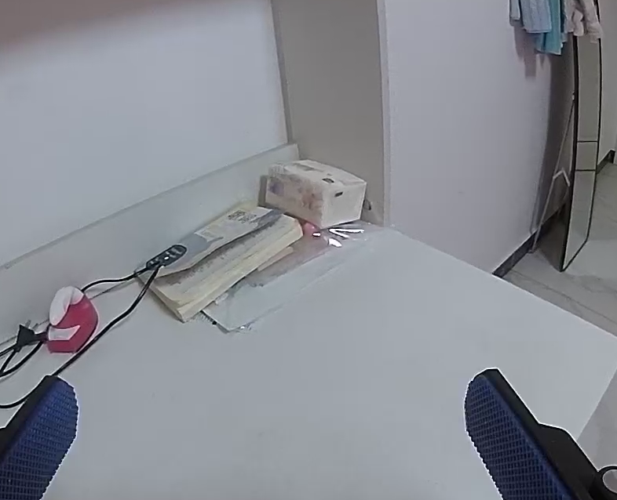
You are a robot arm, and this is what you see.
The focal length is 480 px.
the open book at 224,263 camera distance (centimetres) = 61.3
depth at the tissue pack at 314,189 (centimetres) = 66.6
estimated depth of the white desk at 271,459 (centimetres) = 41.0
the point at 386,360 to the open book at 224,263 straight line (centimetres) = 24.3
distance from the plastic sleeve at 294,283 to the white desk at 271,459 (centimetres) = 26.6
